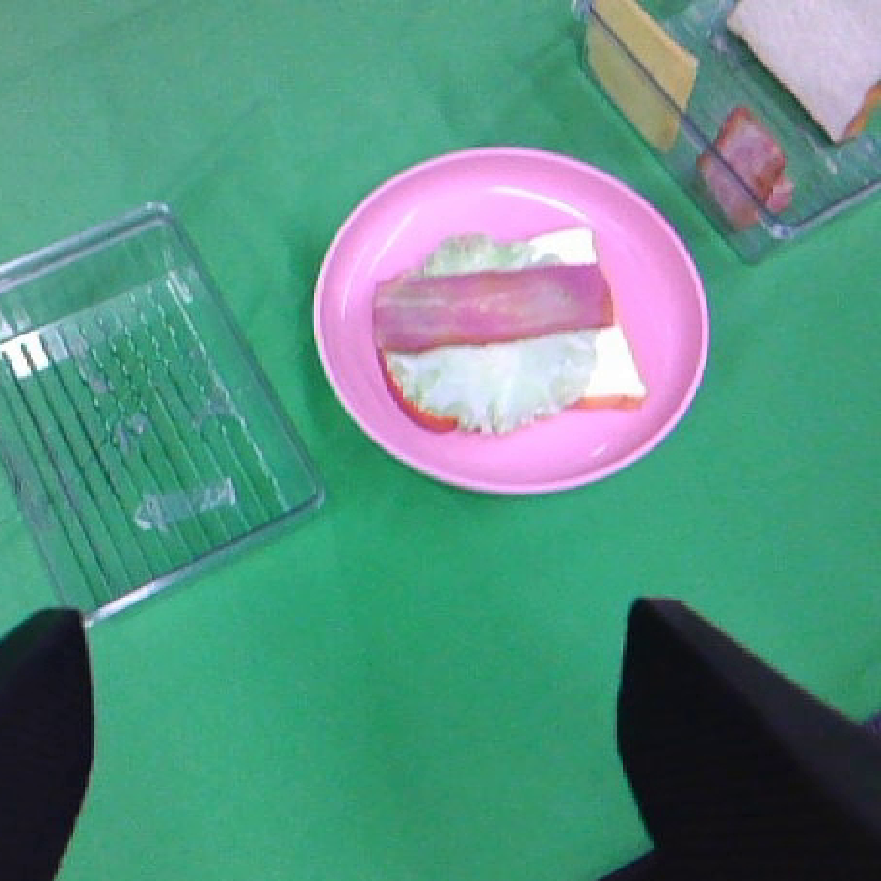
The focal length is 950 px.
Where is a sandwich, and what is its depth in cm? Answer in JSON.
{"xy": [500, 336], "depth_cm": 50.9}
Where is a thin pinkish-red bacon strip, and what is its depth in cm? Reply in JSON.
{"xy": [423, 313], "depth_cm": 51.4}
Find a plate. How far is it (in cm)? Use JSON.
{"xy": [507, 193], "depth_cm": 55.7}
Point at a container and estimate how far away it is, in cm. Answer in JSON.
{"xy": [153, 453], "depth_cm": 51.5}
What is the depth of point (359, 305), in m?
0.54
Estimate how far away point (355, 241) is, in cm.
53.7
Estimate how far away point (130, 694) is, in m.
0.47
